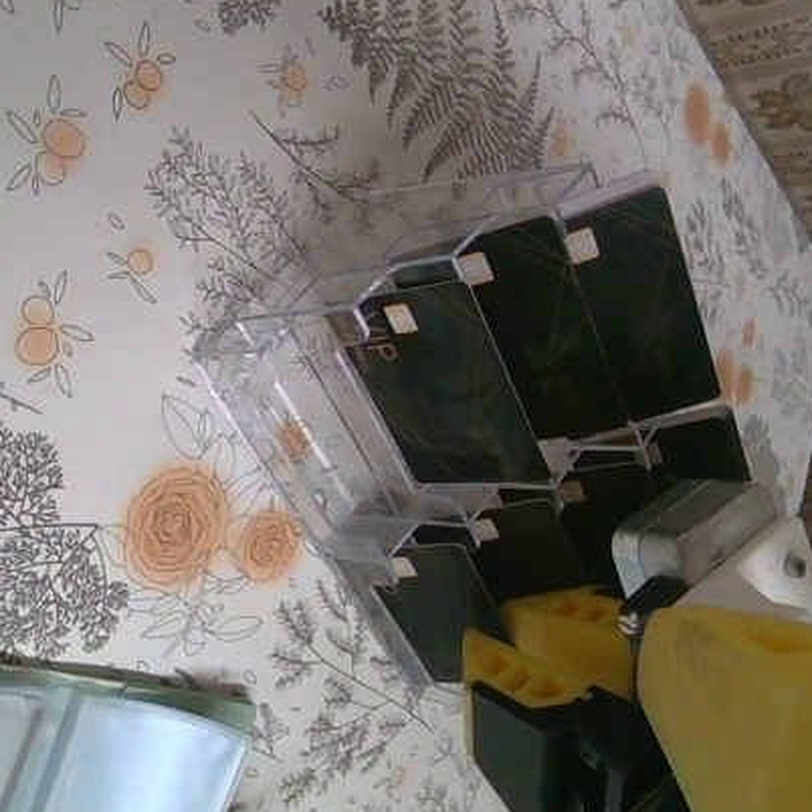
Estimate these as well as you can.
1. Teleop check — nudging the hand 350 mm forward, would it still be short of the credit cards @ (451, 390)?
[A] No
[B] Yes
A
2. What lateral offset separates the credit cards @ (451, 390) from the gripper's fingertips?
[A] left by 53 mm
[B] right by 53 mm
B
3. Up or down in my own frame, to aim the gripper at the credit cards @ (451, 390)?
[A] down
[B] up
A
